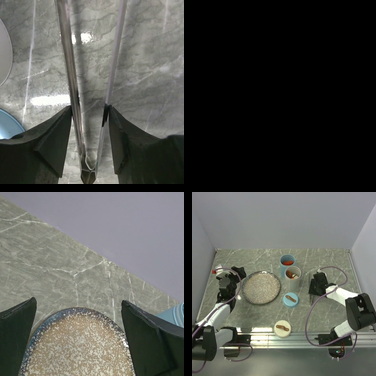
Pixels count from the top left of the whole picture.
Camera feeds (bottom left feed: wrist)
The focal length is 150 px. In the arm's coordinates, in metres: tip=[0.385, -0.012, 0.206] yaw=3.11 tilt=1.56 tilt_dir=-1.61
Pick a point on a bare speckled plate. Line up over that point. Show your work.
Bare speckled plate: pixel (77, 345)
Going straight down, the gripper lands at: (30, 347)
Error right in the image ≈ 0.096 m
Error up in the image ≈ 0.021 m
Image right, in the arm's axes = (cos(yaw), sin(yaw)) = (cos(3.11), sin(3.11)) = (-1.000, 0.032)
Image up, in the arm's axes = (-sin(yaw), cos(yaw)) = (-0.032, -1.000)
Move = error right × image right + error up × image up = 0.096 × (-1.000, 0.032) + 0.021 × (-0.032, -1.000) = (-0.097, -0.018) m
Goal = tip + move = (0.385, -0.012) + (-0.097, -0.018) = (0.288, -0.030) m
Distance to move = √((-0.097)² + (-0.018)²) = 0.099 m
Already lined up (within 0.02 m)? 0.099 ≥ 0.02, so no
